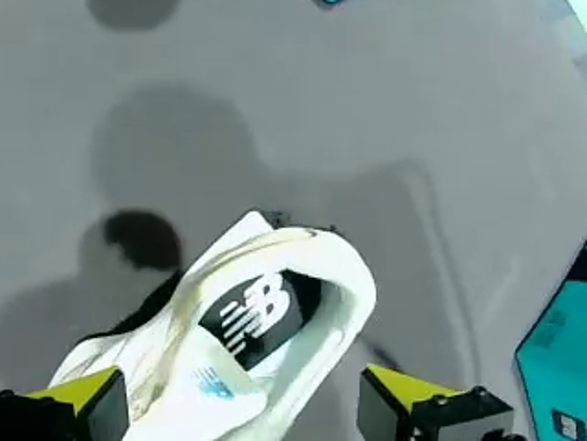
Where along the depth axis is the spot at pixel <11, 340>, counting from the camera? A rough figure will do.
About 22 cm.
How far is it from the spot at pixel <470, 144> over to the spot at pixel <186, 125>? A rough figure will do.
About 26 cm.
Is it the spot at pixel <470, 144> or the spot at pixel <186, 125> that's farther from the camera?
The spot at pixel <470, 144>.
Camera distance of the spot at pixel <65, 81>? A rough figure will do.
About 24 cm.
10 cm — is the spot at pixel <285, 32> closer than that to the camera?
No.
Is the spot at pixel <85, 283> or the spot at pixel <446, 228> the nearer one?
The spot at pixel <85, 283>.
